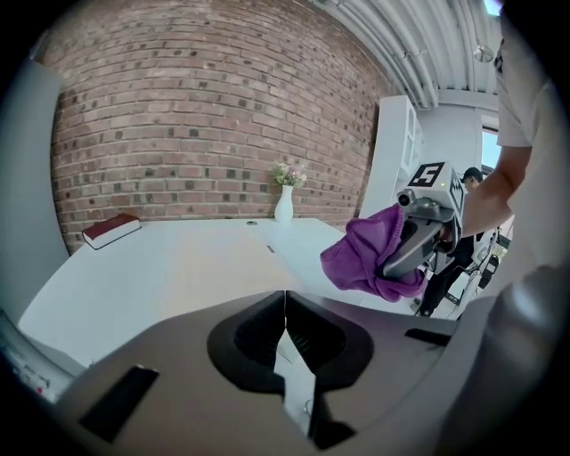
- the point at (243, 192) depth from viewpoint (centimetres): 71
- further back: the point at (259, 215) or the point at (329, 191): point at (329, 191)
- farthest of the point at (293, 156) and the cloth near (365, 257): point at (293, 156)
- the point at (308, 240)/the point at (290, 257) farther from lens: point at (308, 240)
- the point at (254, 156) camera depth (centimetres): 66
